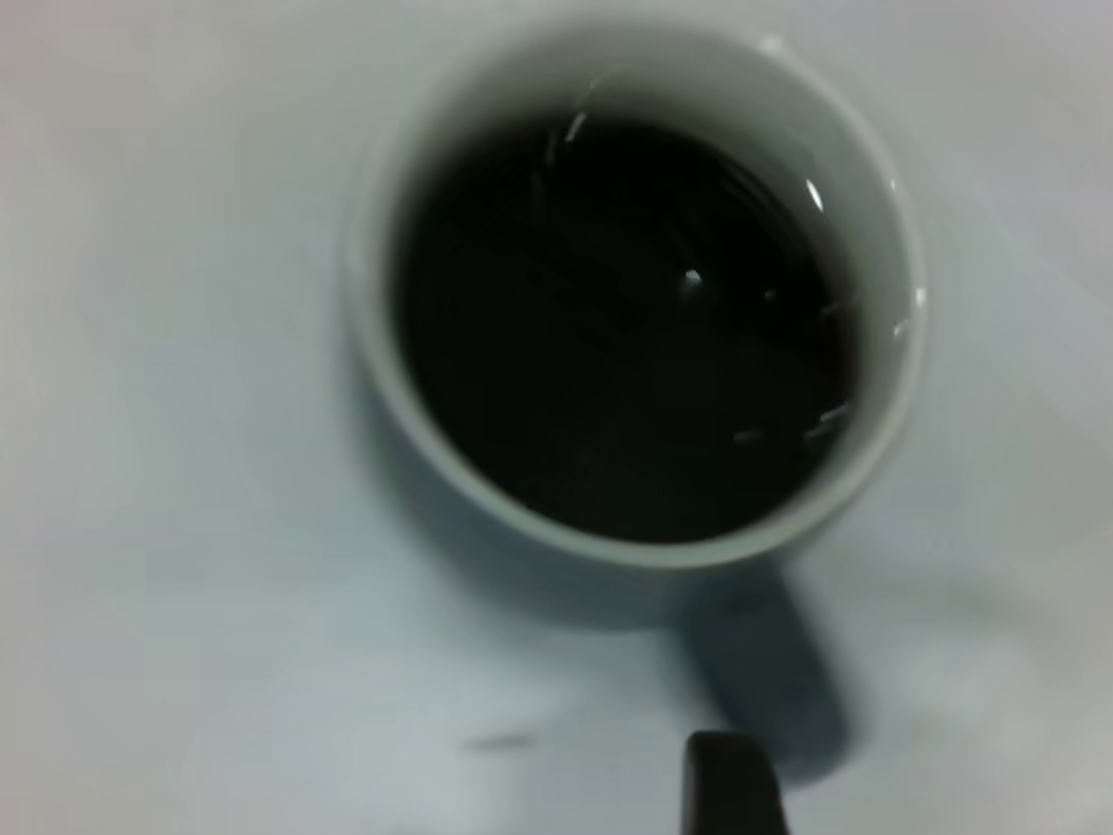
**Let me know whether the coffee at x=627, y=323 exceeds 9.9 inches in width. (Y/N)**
N

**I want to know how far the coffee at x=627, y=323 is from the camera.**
about 10.7 inches

